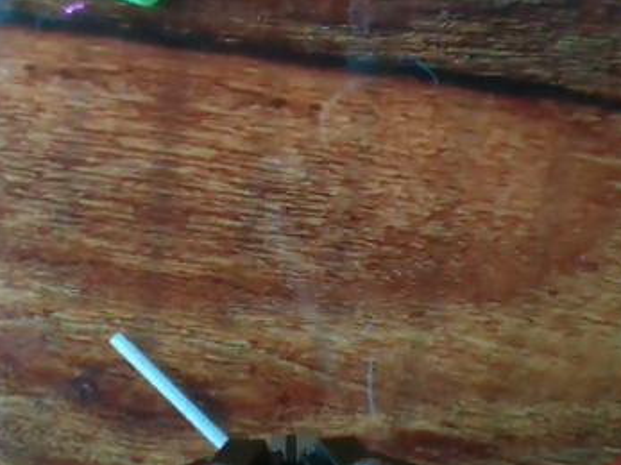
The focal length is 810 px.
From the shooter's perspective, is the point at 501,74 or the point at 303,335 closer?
the point at 501,74

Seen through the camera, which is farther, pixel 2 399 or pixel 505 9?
pixel 2 399

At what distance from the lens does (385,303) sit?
34.5 centimetres

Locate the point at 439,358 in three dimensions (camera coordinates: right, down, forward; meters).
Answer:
(0.055, 0.054, 0.348)

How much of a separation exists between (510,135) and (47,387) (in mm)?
232

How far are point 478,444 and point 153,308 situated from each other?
154 millimetres

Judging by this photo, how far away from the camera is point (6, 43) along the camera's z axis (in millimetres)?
334

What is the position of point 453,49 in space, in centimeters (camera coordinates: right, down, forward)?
(5.7, -7.2, 31.9)

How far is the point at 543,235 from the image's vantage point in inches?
13.06

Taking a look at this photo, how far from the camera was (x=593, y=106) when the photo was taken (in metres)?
0.319

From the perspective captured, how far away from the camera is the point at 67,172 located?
0.344 meters

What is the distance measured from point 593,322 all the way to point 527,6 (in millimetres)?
132

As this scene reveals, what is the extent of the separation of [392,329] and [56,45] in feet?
0.604

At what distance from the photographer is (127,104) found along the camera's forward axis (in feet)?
1.100

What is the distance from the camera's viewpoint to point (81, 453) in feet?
1.225

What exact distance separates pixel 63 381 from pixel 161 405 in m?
0.046

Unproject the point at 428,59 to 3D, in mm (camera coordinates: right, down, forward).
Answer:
(47, -69, 321)

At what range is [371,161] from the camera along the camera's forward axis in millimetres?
332

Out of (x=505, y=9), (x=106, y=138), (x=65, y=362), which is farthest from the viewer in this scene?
(x=65, y=362)

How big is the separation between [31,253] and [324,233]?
0.424 ft

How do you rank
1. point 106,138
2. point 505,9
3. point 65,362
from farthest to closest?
point 65,362 → point 106,138 → point 505,9

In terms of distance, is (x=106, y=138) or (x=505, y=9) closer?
(x=505, y=9)

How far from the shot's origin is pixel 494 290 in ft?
1.111
